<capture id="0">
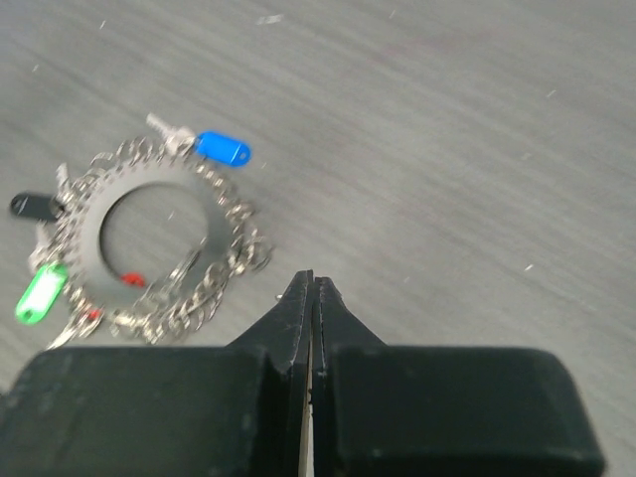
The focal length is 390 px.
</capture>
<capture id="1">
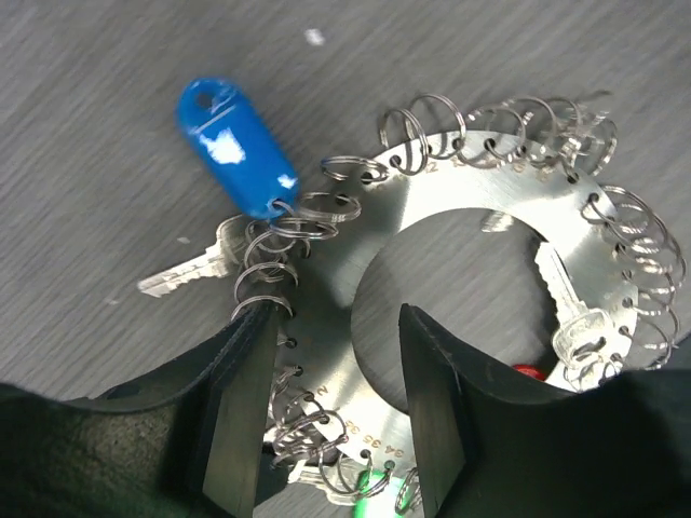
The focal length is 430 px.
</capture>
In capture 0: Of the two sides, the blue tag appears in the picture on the left.
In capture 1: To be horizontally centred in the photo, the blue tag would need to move right.
